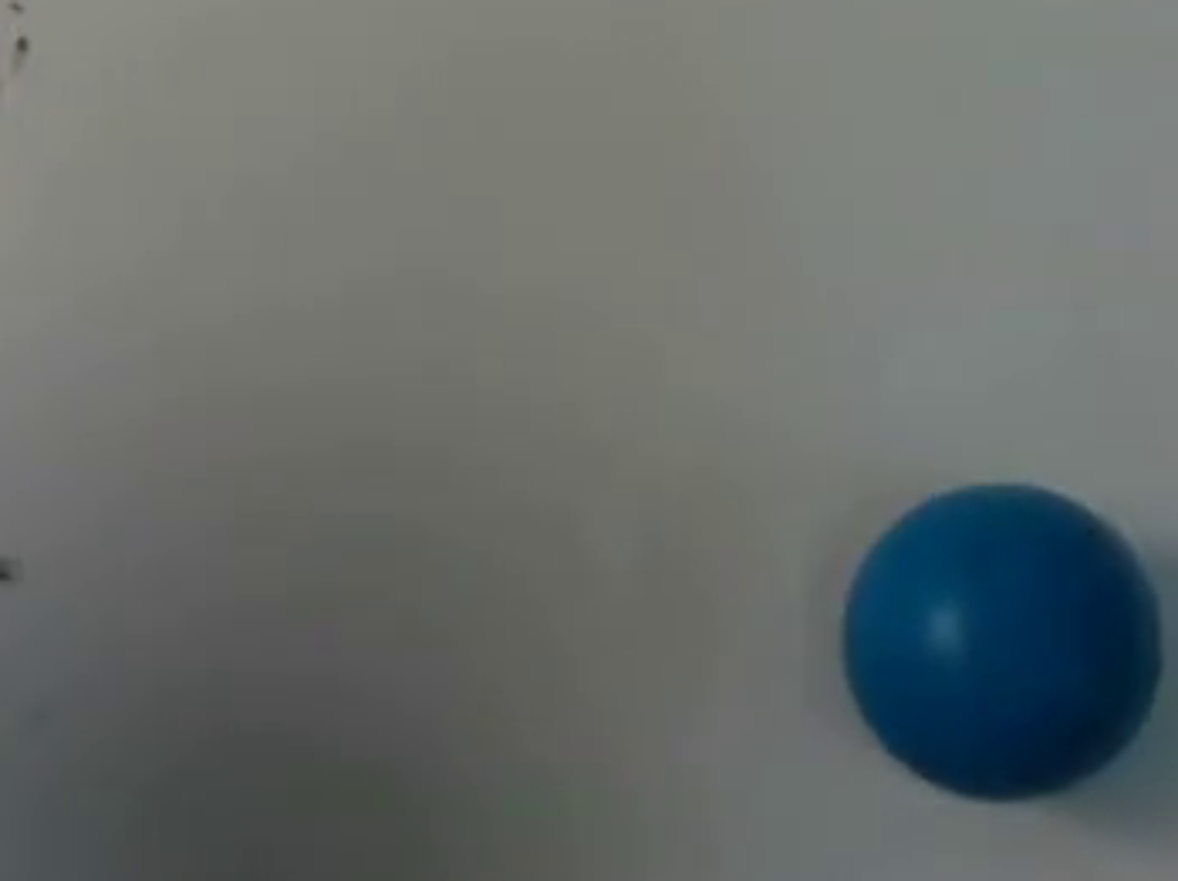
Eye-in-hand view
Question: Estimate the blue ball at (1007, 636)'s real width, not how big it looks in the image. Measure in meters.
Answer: 0.040 m

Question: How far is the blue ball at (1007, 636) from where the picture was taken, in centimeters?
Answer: 26.2 cm

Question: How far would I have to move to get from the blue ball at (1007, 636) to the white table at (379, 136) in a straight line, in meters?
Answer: 0.123 m

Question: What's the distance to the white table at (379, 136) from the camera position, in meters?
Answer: 0.312 m

